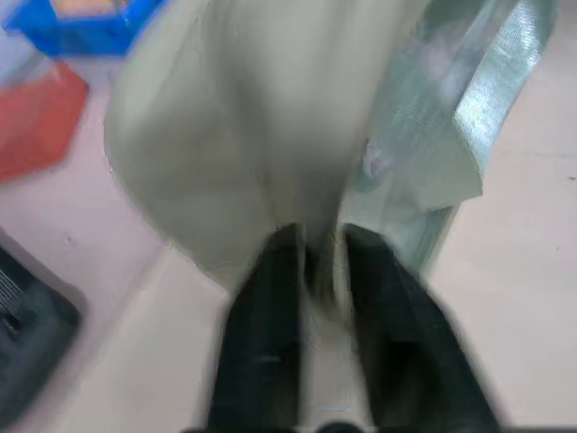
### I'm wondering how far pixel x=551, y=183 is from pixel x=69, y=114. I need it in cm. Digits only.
45

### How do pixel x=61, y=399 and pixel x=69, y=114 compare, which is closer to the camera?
pixel x=61, y=399

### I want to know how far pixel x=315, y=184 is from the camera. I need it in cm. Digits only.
8

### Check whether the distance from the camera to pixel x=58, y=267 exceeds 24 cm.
yes

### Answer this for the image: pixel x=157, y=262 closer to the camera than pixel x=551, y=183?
no

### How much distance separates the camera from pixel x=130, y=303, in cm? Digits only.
27

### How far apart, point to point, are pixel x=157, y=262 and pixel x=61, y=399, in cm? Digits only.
11

